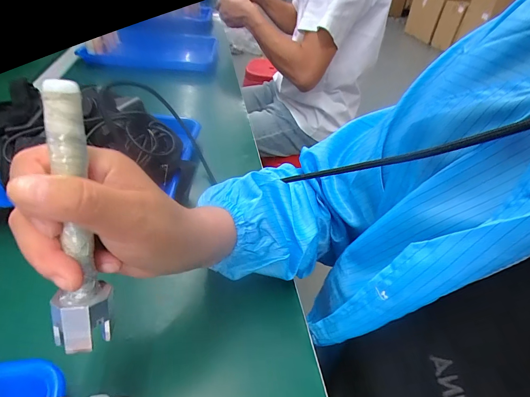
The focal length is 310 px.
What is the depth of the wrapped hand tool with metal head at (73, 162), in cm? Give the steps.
Opposite edges: (71, 79), (83, 352)
True size ≈ 14.8 cm
Size in the image = sqrt((83 - 71)^2 + (352 - 79)^2) = 273 px
Depth = focal length * true size / size in the image = 310 * 14.8 / 273 = 16.8 cm
